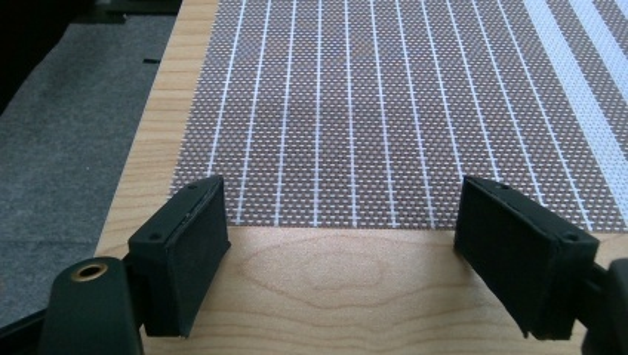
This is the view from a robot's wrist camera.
<question>From where the camera stands, is point column 529, row 139 or point column 70, row 228 closer?</question>
<answer>point column 529, row 139</answer>
<question>What depth does the camera see point column 144, row 135 at, in centimeters?</question>
<answer>12.3</answer>
<question>Camera distance of point column 285, row 176, in centimeters?</question>
<answer>11.4</answer>
<question>Compute the depth of point column 379, row 330 in camera coordinates. I need it in centimeters.</question>
<answer>9.1</answer>
<question>What's the camera depth reading for point column 88, row 51, in centimeters?</question>
<answer>110.1</answer>
